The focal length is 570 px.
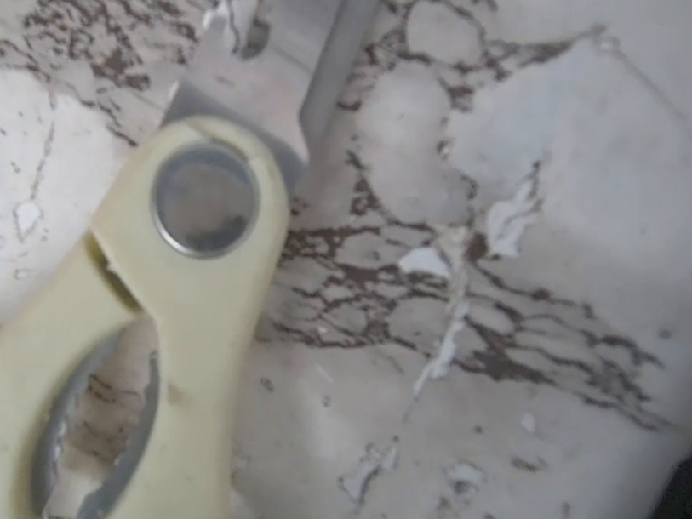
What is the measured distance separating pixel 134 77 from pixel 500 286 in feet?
0.218

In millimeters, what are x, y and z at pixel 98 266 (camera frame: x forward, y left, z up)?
(76, 35, -1)

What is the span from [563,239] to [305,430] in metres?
0.048

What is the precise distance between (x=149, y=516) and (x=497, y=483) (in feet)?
0.182

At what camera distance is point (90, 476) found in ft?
0.296

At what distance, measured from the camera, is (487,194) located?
0.098 meters

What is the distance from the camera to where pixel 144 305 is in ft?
0.246

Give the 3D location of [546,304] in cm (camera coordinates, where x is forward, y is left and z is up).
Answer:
(9.8, -2.9, -0.7)

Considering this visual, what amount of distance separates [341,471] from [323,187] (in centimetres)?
4.4

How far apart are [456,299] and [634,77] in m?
0.038

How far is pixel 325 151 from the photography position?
0.313 ft

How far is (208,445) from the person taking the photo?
0.076m

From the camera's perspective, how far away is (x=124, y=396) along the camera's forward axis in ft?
0.299

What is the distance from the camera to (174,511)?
0.075 metres

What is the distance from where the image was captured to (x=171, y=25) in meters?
0.093

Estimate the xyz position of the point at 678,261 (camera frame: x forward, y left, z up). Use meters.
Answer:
(0.100, -0.047, -0.001)

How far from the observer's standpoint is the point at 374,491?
0.316 ft

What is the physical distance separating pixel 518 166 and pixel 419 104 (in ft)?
0.057
